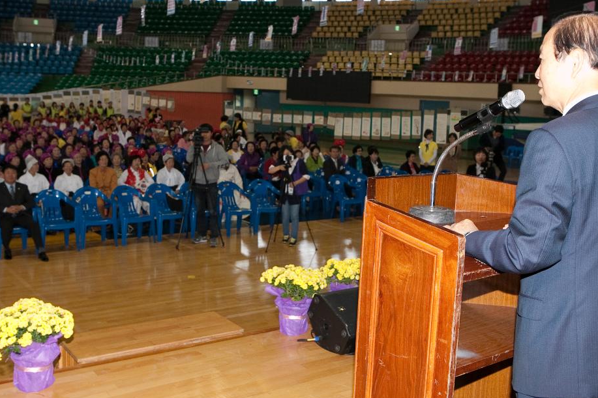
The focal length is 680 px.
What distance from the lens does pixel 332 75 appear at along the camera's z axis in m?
23.6

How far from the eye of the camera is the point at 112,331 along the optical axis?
4.74 m

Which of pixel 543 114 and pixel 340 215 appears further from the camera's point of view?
pixel 543 114

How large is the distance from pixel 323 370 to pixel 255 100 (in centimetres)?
2435

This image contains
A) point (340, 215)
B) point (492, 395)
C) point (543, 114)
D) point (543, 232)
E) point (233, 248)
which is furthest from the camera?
point (543, 114)

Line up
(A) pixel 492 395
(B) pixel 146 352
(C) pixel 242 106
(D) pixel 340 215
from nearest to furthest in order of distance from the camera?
(A) pixel 492 395, (B) pixel 146 352, (D) pixel 340 215, (C) pixel 242 106

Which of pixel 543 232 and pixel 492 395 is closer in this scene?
pixel 543 232

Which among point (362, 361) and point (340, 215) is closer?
point (362, 361)

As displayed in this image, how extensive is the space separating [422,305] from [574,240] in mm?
462

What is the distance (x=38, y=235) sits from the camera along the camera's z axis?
310 inches

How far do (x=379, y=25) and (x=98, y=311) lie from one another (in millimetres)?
25192

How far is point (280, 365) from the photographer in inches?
169

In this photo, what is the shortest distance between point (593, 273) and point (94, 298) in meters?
5.46

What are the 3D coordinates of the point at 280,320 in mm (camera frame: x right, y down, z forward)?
(-134, 860, 4830)

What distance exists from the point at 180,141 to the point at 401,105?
1149cm

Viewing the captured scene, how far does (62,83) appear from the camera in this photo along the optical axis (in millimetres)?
28751

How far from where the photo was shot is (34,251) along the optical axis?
8.25 metres

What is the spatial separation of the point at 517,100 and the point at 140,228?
768 cm

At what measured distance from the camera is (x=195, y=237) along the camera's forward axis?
29.7 feet

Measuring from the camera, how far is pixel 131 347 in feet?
14.6

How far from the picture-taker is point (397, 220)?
205cm

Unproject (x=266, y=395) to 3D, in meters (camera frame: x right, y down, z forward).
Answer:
(-0.18, 1.10, 3.82)

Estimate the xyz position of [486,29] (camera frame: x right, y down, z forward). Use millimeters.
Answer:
(7317, -6609, 26712)
